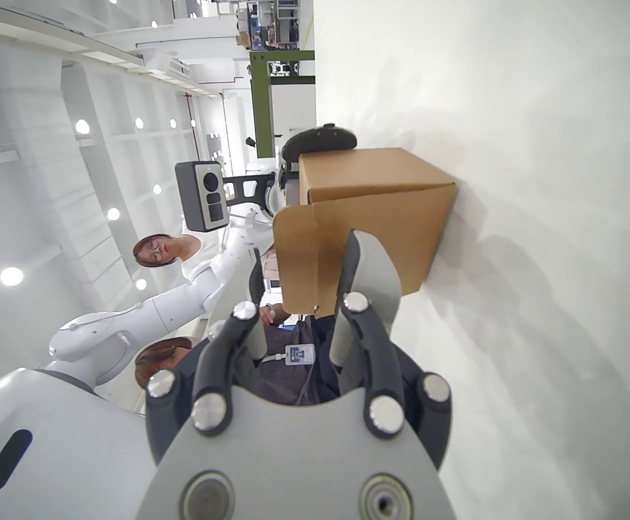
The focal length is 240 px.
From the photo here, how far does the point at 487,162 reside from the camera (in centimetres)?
10.5

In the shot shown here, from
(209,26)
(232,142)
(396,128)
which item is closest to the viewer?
(396,128)

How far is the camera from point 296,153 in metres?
0.178

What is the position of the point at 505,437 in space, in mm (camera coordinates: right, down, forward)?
(97, 92, 103)

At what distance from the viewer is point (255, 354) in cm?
8.6

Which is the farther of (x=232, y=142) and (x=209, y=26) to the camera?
(x=232, y=142)

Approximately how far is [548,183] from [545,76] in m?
0.039

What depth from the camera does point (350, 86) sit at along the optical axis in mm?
287

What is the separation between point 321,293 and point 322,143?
109 millimetres

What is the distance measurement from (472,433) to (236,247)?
0.393 metres

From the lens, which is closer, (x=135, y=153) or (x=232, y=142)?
(x=135, y=153)

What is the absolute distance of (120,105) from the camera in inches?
174.43

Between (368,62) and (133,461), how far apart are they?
21.91 inches

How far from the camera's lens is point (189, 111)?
669.4cm

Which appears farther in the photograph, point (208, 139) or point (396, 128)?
point (208, 139)

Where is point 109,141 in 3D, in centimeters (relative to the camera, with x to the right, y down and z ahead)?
(-384.2, -211.7, 426.7)

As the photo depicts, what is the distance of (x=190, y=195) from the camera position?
0.700 feet

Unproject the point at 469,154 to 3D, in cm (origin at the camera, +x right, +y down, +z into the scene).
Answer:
(8.4, -5.0, 11.6)

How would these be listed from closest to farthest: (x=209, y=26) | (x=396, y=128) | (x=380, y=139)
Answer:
1. (x=396, y=128)
2. (x=380, y=139)
3. (x=209, y=26)

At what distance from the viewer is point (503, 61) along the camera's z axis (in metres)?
0.088

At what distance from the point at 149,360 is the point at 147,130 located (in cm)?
636.2

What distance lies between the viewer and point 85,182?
12.780 ft

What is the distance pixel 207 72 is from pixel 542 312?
27.548ft
